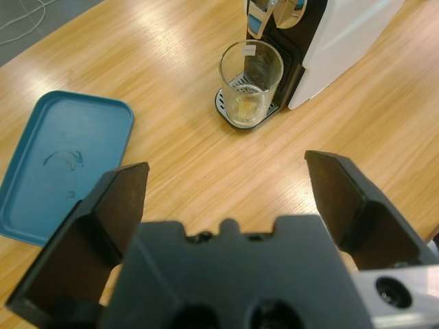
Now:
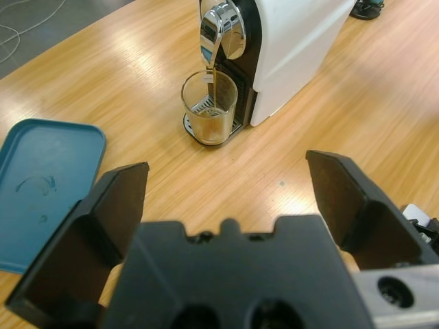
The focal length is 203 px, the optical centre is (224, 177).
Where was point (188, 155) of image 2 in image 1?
[218, 138]
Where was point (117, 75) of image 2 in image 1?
[146, 46]
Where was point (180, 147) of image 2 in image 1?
[209, 128]
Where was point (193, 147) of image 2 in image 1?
[223, 129]
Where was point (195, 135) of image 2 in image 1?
[228, 115]
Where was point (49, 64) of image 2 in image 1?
[76, 33]
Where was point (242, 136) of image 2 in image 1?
[277, 119]
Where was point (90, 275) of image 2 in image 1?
on the gripper
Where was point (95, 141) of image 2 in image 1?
[123, 117]
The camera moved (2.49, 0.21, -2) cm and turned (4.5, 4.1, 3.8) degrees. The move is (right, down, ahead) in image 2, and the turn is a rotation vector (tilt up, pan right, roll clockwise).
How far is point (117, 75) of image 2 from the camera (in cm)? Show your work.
In image 1: (146, 46)
Lens distortion: small
Without the rotation = (146, 46) rotated by (-4.5, -4.1, -3.8) degrees = (125, 70)
Disparity in x = 125 − 117 = 8 px, too small to triangulate
Estimated depth ≈ 39.2 cm
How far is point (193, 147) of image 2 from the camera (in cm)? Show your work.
In image 1: (223, 129)
Lens distortion: small
Without the rotation = (223, 129) rotated by (-4.5, -4.1, -3.8) degrees = (206, 146)
Disparity in x = 206 − 193 = 13 px
Pixels from centre = 206 − 224 = -18 px
Depth = (focal length × move right − pixels from centre × move ahead) ÷ disparity = (203 × 2.49 − (-18) × (-2)) ÷ 13 = (505.47 − 36) ÷ 13 = 469.47 ÷ 13 = 36.1 cm
